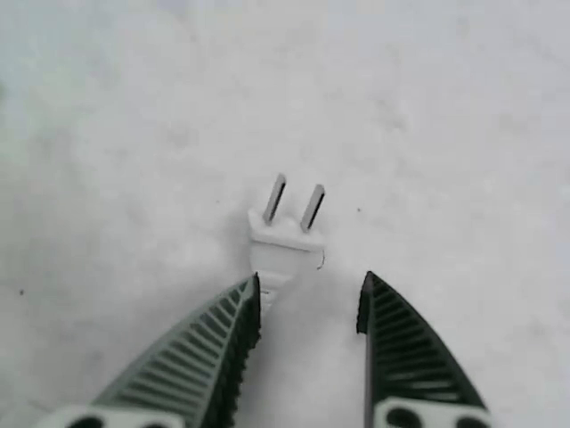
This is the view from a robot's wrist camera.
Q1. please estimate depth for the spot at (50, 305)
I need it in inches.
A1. Estimated at 6.2in.

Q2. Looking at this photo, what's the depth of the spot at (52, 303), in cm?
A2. Around 15.8cm.

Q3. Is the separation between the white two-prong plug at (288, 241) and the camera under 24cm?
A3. yes

